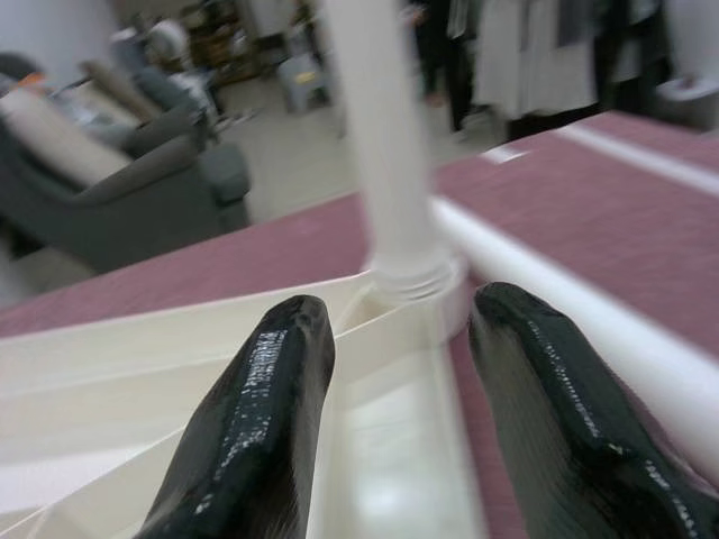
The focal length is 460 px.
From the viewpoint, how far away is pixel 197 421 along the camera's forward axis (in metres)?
0.063

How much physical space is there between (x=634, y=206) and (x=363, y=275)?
0.756 ft

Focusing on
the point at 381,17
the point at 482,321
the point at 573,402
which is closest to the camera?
the point at 573,402

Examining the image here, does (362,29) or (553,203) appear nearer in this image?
(362,29)

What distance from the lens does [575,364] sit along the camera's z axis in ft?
0.216

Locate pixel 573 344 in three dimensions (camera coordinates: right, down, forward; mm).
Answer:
(32, 12, 70)

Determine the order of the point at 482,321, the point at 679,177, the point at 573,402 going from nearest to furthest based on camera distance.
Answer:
the point at 573,402 < the point at 482,321 < the point at 679,177

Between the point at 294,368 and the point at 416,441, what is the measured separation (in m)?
0.147

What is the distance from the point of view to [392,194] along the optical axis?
21.5cm

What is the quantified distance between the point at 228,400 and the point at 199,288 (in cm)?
35.5

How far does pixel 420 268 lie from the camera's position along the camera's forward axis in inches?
9.00

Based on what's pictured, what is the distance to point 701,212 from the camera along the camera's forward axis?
31.5cm

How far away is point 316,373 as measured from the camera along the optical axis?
0.079 meters

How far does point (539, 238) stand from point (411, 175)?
0.167 metres

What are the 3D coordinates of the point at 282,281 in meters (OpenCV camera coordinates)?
(-0.065, 0.010, 0.372)

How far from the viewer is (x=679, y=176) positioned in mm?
363

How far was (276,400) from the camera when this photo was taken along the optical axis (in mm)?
63

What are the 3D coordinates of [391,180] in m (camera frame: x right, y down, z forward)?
(0.013, -0.041, 0.212)

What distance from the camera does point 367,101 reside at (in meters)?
0.195

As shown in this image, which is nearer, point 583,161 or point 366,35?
point 366,35

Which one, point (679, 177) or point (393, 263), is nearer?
point (393, 263)

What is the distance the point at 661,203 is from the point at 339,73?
273mm
